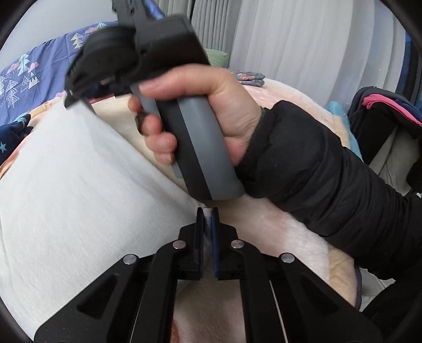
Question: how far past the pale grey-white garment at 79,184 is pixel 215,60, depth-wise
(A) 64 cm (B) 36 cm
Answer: A

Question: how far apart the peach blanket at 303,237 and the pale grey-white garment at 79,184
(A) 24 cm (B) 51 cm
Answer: A

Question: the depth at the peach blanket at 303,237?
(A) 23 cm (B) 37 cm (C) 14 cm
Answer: C

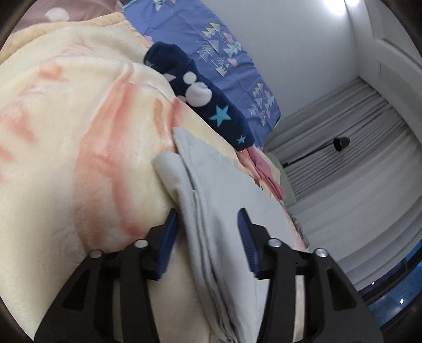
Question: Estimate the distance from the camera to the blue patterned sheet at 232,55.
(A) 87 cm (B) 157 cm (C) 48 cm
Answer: A

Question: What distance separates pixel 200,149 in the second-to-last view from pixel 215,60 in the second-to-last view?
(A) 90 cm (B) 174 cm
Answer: A

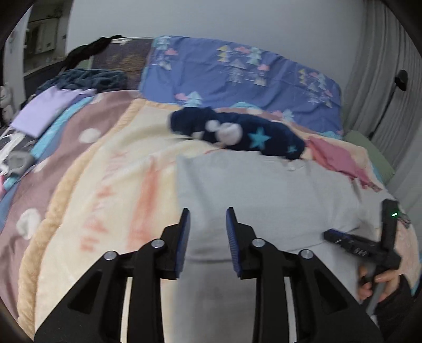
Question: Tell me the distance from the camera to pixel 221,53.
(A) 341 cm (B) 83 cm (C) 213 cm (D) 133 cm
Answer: B

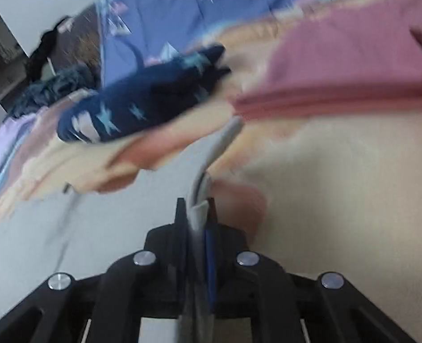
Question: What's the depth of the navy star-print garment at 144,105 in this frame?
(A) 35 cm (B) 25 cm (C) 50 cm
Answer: A

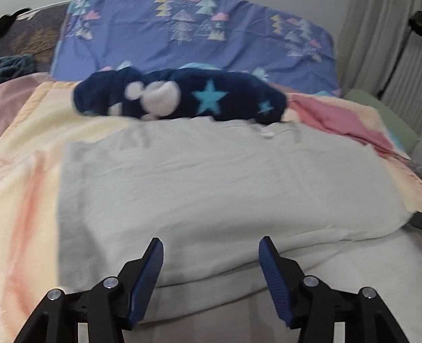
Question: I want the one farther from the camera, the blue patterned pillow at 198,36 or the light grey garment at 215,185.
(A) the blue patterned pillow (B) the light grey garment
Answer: A

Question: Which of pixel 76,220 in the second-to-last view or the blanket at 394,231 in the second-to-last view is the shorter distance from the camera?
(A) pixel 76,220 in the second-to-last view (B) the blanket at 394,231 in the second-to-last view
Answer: B

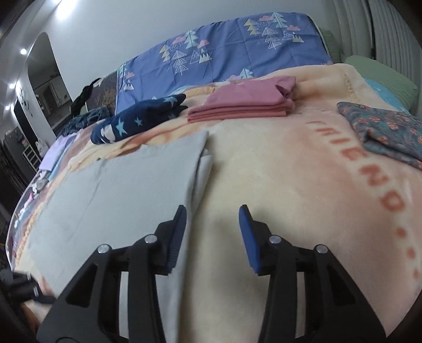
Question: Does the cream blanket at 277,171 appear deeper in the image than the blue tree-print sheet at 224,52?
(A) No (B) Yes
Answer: A

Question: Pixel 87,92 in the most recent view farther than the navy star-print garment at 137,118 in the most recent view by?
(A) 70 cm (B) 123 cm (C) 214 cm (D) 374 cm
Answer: A

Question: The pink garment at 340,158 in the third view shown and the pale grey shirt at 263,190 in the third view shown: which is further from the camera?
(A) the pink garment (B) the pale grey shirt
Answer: A

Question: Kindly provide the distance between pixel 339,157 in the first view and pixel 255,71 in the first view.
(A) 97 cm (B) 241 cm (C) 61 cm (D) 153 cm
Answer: A

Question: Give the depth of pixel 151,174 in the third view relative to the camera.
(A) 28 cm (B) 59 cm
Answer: A

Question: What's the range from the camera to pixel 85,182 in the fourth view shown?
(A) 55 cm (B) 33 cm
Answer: B

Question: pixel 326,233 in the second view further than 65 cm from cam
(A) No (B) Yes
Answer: B

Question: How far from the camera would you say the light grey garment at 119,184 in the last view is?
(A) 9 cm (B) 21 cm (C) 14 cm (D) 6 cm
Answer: B

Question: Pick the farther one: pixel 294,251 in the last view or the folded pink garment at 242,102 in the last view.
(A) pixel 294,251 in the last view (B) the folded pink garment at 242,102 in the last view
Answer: B

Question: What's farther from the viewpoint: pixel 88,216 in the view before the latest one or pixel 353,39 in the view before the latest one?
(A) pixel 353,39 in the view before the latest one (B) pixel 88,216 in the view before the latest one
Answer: A

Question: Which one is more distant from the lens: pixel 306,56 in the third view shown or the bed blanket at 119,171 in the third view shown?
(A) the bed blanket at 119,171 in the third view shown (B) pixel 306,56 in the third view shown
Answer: B

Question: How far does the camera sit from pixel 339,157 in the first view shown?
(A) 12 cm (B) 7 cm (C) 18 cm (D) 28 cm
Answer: A

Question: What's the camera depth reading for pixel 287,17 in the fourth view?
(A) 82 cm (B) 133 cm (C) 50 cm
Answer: C

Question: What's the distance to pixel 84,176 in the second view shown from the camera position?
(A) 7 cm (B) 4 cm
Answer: A

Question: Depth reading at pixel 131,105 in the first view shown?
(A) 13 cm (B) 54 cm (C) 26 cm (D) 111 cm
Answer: A

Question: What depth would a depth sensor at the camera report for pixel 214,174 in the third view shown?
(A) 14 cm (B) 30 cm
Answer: B

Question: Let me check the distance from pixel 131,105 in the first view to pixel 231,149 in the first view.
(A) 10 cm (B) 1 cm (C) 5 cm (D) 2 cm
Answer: A

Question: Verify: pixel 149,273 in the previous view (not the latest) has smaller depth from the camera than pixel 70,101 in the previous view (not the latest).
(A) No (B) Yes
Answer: B

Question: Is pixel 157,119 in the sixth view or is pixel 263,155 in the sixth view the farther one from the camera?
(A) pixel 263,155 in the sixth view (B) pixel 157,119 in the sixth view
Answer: B

